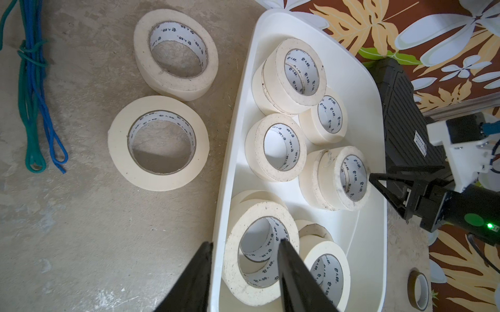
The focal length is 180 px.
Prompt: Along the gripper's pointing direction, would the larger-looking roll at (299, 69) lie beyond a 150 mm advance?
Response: Yes

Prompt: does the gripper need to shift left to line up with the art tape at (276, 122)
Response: No

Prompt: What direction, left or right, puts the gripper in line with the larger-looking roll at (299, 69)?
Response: Right

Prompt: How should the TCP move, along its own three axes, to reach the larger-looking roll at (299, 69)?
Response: Right 102 mm; up 70 mm; forward 317 mm

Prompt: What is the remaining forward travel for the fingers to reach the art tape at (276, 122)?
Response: 236 mm

